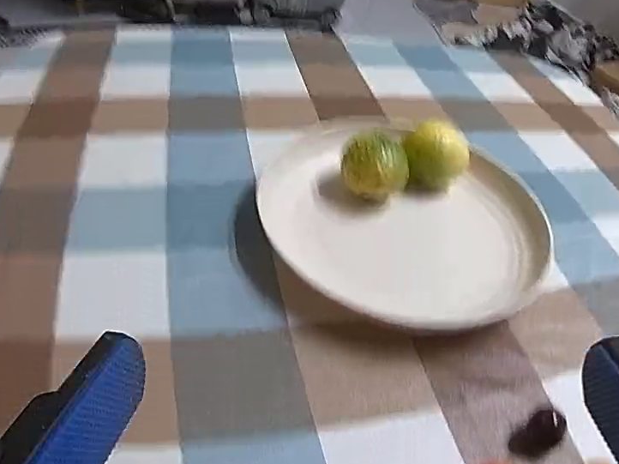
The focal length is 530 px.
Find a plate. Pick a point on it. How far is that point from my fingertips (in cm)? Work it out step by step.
Where the fingertips would meet: at (361, 321), depth: about 13.1 cm
Plate: at (454, 260), depth: about 35.1 cm
Ahead = object depth - fingertip depth = 35.1 - 13.1 = 22.0 cm
Right of the fingertips: about 6.2 cm
Down from the fingertips: about 1.7 cm
Straight-line distance = sqrt(ahead^2 + right^2 + down^2) = sqrt(22.0^2 + 6.2^2 + 1.7^2) = 22.9 cm
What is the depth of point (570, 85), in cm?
65.3
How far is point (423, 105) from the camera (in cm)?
52.4
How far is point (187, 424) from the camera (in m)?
0.228
